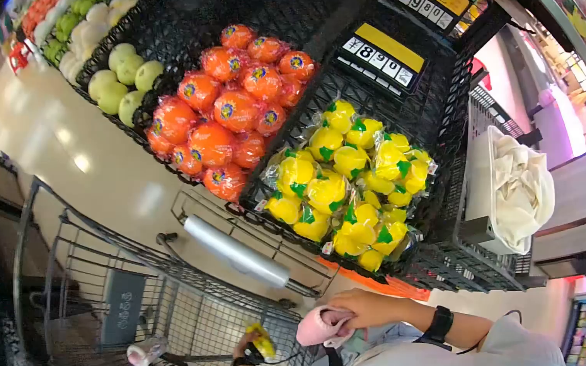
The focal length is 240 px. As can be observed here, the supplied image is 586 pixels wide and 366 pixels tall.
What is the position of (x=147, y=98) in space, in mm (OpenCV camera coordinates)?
(-315, -179, 415)

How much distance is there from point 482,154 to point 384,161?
1.199 ft

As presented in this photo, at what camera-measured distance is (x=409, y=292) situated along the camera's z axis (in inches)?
35.52

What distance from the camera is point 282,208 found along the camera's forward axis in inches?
17.87

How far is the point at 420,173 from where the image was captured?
16.60 inches

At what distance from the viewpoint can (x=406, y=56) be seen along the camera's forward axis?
497 millimetres

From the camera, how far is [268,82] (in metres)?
0.41

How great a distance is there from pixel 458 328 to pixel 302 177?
15.04 inches

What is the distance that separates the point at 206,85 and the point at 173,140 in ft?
0.41

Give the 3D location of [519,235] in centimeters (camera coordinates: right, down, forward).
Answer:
(49.1, 11.2, 33.2)

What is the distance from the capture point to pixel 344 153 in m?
0.46

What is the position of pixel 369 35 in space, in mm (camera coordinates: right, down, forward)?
(184, -385, 504)

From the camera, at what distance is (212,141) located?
1.284 feet

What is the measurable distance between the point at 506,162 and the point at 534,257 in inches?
13.84

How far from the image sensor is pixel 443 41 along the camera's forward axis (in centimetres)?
55.6

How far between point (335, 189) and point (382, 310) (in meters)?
0.22

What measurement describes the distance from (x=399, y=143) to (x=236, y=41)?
0.45 metres

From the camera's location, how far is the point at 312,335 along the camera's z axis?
12.73 inches
